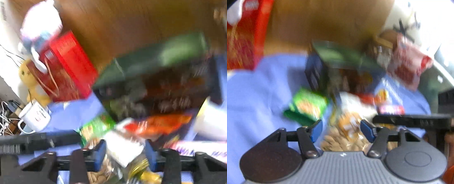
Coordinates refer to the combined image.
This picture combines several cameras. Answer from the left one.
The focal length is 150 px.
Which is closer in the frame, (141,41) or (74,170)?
(74,170)

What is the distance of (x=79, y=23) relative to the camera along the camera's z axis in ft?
1.336

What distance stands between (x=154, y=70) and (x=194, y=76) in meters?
0.048

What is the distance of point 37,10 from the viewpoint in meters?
0.337

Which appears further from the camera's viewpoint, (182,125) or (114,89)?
(114,89)

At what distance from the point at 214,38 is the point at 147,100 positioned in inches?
8.71

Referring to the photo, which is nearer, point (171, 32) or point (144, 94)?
point (144, 94)

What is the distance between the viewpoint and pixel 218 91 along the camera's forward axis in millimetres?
152

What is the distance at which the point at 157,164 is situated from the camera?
83 mm

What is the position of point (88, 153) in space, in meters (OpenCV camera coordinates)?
(-0.017, 0.039, 0.091)

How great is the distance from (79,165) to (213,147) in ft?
0.434

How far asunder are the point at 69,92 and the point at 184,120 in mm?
345

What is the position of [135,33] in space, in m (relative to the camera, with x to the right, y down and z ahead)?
(0.052, -0.149, 0.364)

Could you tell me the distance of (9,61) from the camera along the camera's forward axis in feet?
2.173

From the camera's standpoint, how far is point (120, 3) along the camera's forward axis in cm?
31.9

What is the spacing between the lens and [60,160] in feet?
0.268

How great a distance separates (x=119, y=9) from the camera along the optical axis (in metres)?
0.332
